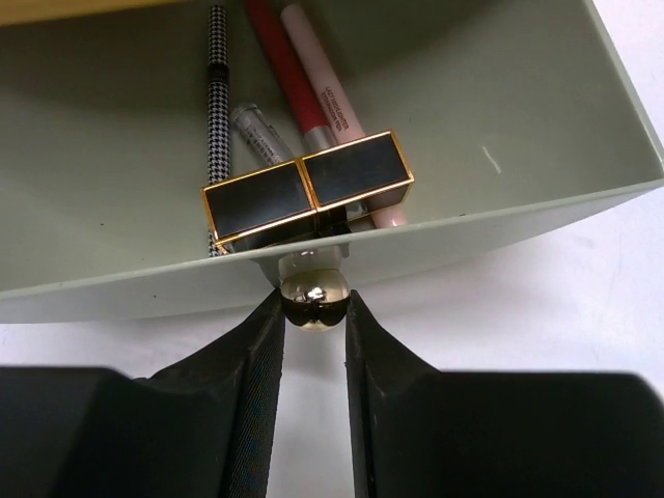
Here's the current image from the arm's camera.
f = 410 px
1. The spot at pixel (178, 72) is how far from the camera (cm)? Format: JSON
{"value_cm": 20.1}
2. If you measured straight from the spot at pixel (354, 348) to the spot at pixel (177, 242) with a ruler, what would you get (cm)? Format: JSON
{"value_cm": 11.9}
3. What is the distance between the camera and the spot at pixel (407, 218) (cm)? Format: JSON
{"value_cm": 17.2}
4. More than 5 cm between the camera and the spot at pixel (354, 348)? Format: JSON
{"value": true}
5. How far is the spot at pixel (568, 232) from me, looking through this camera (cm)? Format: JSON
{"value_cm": 21.7}
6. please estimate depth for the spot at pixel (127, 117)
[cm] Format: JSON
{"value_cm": 19.5}
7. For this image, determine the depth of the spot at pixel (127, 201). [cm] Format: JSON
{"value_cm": 18.7}
